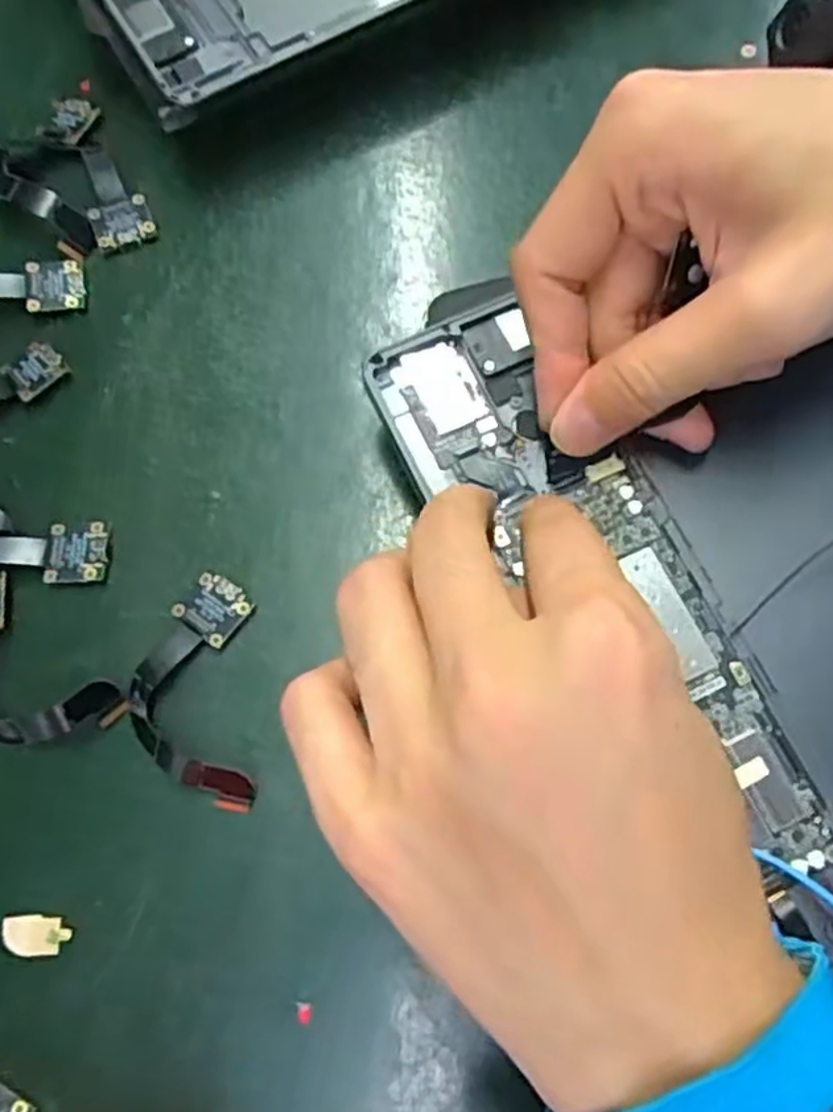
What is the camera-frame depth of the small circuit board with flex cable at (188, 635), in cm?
24.9
